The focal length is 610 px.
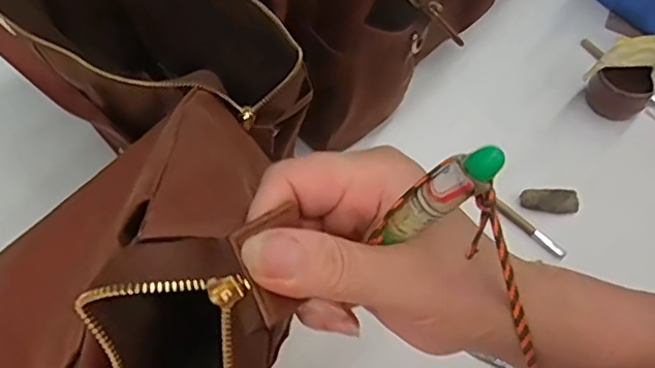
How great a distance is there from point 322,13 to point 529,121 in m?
0.31

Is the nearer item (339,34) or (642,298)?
(642,298)

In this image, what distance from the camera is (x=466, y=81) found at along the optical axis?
0.67 m

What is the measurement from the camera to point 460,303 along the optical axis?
0.695 feet

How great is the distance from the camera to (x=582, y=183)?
2.214 feet

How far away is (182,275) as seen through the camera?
0.680 ft

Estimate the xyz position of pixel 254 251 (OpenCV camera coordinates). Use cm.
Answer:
(-2.3, 2.1, 18.9)

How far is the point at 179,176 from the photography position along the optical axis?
0.930 ft

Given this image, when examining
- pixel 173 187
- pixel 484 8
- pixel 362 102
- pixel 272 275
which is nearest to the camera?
pixel 272 275

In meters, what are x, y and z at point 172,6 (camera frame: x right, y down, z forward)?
(-0.129, -0.147, 0.503)

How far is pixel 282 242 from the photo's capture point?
197mm

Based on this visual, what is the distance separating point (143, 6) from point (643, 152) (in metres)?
0.53

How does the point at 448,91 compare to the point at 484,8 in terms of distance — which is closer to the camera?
the point at 484,8

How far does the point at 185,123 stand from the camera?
328 millimetres

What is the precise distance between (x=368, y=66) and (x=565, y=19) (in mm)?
340

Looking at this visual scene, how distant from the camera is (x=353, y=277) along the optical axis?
7.87 inches

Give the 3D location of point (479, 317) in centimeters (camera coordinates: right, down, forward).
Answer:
(5.5, 4.8, 21.8)

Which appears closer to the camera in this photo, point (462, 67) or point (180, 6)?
point (180, 6)

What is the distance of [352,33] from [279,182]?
0.28 m

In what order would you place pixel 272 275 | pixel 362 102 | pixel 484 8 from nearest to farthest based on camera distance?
1. pixel 272 275
2. pixel 362 102
3. pixel 484 8

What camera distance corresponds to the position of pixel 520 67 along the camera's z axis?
0.68m

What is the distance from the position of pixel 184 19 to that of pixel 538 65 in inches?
15.70

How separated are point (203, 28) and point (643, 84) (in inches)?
17.35
